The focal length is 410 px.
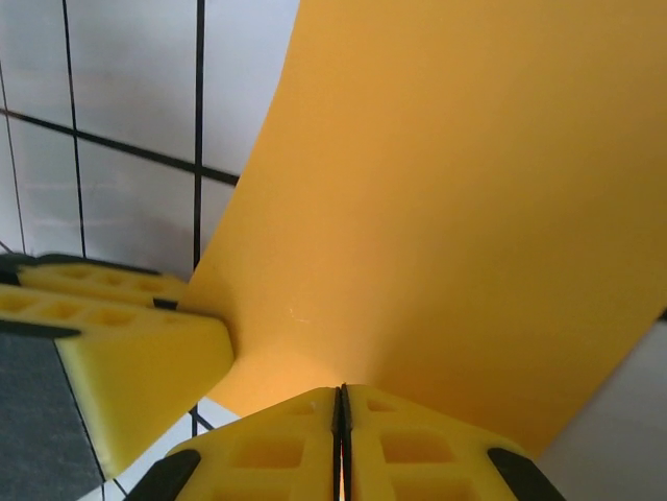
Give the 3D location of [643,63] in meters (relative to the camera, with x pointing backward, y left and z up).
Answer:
(-0.061, -0.047, 0.029)

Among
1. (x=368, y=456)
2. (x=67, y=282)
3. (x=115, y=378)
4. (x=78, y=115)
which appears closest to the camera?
(x=368, y=456)

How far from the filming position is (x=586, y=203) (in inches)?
2.72

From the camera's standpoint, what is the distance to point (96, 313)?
0.104 meters

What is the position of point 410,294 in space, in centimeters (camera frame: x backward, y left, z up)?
(-9.3, -1.7, -0.9)

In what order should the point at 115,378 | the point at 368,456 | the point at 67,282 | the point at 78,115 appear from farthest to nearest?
the point at 78,115, the point at 67,282, the point at 115,378, the point at 368,456

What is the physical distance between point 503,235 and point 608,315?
0.022 meters

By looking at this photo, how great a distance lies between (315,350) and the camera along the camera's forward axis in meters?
0.113

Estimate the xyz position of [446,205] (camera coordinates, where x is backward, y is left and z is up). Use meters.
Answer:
(-0.084, -0.023, 0.010)

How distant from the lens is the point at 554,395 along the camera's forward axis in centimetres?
7.8

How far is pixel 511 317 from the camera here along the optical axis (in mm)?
80

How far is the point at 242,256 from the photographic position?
12.2 cm

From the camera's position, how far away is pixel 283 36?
10.4cm

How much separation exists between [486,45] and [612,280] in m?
0.047

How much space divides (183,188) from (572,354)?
0.126 m

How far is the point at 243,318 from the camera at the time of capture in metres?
0.126

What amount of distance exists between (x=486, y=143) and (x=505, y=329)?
3.6 cm

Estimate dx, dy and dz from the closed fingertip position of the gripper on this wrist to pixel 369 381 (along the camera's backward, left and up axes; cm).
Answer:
(-1.1, -0.7, 0.2)

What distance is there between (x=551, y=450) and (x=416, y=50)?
8.4cm

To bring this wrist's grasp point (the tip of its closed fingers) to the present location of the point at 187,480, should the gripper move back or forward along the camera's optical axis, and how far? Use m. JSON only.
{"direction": "back", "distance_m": 0.036}

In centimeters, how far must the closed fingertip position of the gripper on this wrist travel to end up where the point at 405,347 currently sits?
2.0

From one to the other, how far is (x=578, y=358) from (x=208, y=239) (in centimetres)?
11.3

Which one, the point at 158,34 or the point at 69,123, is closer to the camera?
the point at 158,34

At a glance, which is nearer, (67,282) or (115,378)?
(115,378)

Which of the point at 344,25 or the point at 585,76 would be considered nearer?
the point at 585,76

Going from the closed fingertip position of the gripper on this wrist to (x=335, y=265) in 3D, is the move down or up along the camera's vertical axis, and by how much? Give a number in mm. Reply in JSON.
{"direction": "up", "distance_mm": 32}

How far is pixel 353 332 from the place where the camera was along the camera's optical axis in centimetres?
10.4
